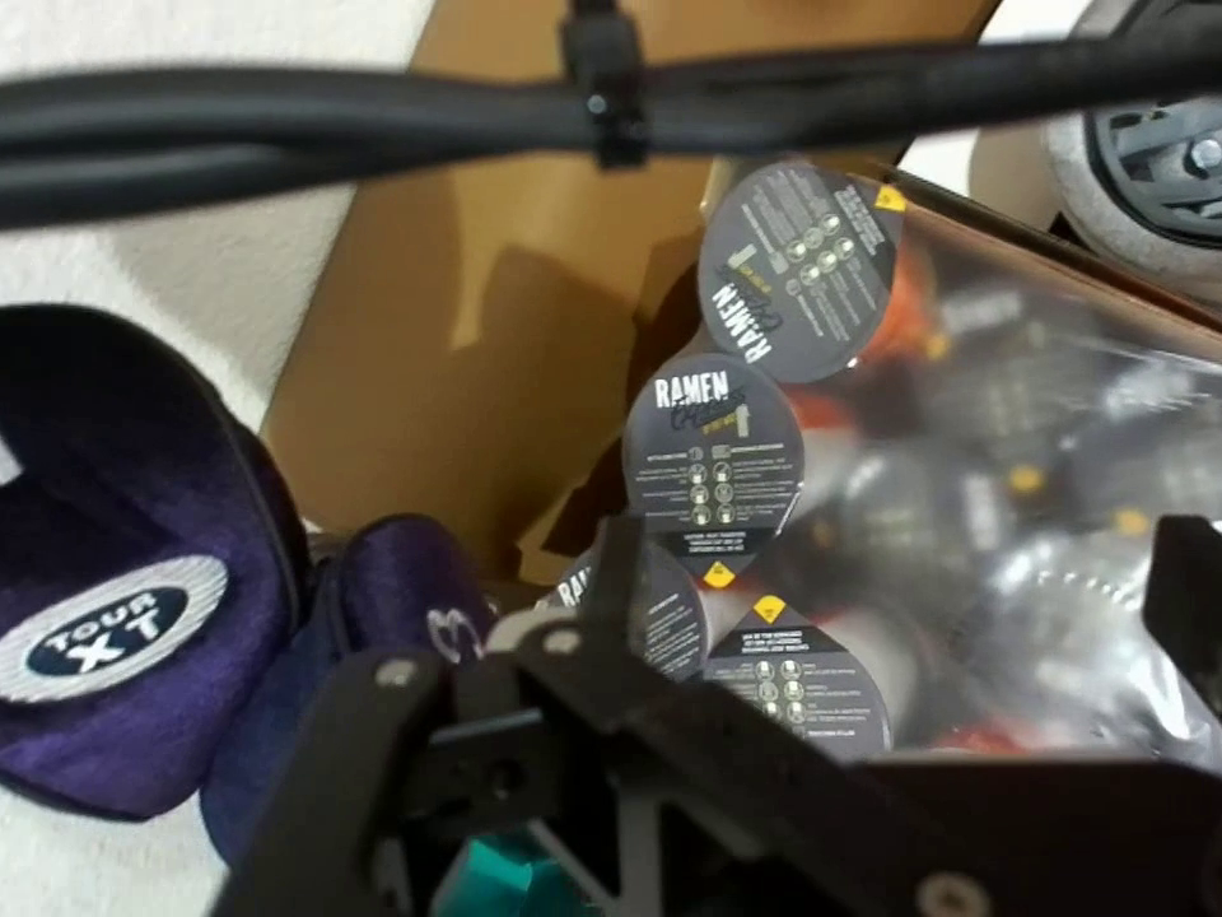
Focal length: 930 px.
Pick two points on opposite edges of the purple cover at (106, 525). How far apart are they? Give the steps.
Physical span ~ 16.4 cm
Edges: (106, 315), (106, 815)
Span in pixels = 815 - 315 = 500 px
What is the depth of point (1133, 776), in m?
0.10
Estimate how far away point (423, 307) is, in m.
0.50
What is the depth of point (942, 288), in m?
0.39
